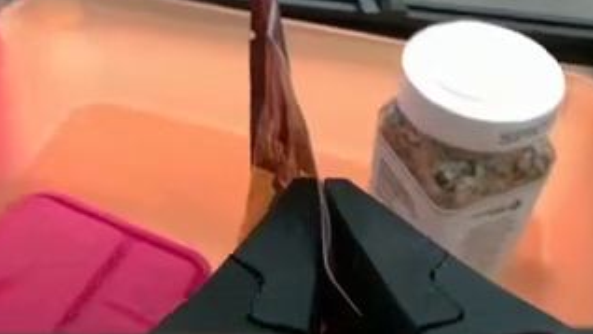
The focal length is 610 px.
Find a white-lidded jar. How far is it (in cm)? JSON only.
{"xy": [461, 146], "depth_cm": 16.7}
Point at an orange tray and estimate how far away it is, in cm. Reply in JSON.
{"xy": [88, 109], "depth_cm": 32.1}
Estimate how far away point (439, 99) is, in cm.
16.4
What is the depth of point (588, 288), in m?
0.216
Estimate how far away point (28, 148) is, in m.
0.293
